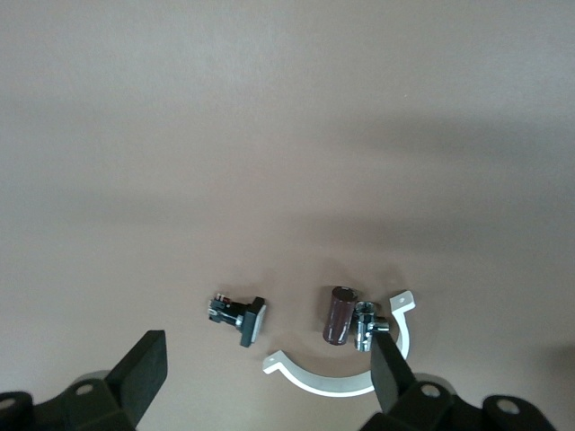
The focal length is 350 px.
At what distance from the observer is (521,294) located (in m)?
0.381

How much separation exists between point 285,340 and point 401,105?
299mm

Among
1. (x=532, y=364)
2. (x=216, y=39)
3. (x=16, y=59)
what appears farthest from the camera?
(x=532, y=364)

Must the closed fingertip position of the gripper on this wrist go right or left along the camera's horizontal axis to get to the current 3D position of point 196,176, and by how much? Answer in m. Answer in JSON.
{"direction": "left", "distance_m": 0.089}

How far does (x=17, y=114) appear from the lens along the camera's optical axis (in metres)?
0.360

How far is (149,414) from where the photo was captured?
0.498m

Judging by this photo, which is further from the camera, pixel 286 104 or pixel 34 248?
pixel 34 248

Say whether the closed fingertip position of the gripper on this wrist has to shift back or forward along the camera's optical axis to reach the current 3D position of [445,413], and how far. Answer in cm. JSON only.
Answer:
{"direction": "back", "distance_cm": 6.9}

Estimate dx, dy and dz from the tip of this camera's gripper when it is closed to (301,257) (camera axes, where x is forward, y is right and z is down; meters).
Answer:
(0.225, 0.023, -0.020)

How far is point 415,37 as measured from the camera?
304 mm

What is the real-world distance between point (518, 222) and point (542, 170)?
5.5 cm

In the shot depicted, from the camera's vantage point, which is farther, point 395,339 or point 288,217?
point 395,339

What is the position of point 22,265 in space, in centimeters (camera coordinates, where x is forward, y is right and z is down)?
(42.6, -33.1, 5.7)

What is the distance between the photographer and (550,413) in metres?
0.434

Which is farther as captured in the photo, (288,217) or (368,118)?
(288,217)

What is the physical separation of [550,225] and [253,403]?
41.7cm

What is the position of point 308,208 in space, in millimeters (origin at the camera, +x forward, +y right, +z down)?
(368, 19, -11)

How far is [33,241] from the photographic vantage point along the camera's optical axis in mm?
413

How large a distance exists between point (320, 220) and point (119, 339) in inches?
12.31

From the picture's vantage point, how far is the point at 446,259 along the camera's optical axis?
1.228 ft

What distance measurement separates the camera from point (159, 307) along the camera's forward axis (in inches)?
16.94

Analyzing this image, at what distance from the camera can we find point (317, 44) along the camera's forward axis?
0.313 meters

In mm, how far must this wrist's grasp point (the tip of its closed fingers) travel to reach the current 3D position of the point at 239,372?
327

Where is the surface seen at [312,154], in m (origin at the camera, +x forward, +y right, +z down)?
(0.348, 0.022, -0.064)

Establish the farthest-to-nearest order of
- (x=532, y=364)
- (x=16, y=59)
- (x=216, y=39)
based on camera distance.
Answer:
1. (x=532, y=364)
2. (x=16, y=59)
3. (x=216, y=39)

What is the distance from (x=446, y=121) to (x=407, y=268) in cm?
15.8

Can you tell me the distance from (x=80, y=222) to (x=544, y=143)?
493 millimetres
